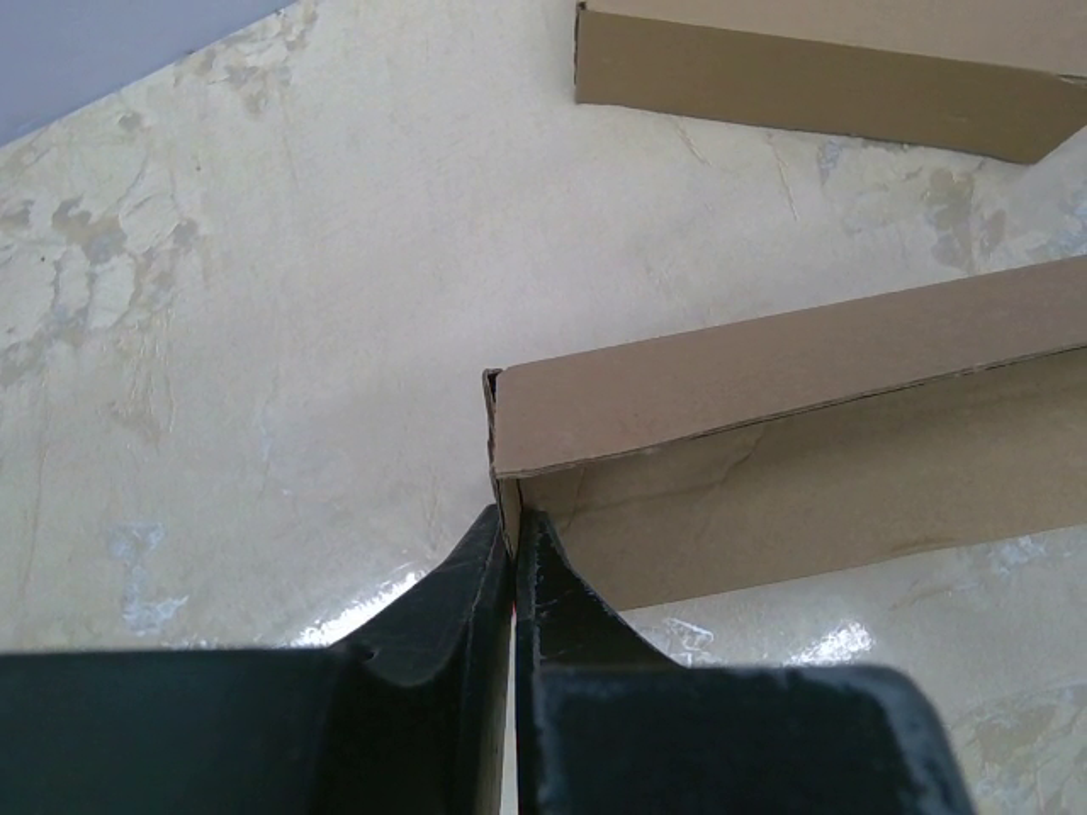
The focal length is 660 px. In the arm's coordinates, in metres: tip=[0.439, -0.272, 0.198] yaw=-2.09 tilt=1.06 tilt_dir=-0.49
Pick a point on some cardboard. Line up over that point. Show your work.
Cardboard: pixel (963, 75)
Where the gripper would land: (551, 544)
Error right in the image ≈ 0.200 m
Error up in the image ≈ 0.220 m
Image right, in the arm's axes = (cos(yaw), sin(yaw)) = (cos(-2.09), sin(-2.09)) = (-0.496, -0.868)
Image up, in the arm's axes = (-sin(yaw), cos(yaw)) = (0.868, -0.496)
Move = error right × image right + error up × image up = 0.200 × (-0.496, -0.868) + 0.220 × (0.868, -0.496) = (0.092, -0.283) m
New position = tip + move = (0.439, -0.272) + (0.092, -0.283) = (0.531, -0.555) m
Length of the move = √(0.092² + (-0.283)²) = 0.298 m
Lined up already (within 0.02 m)? 0.298 ≥ 0.02, so no
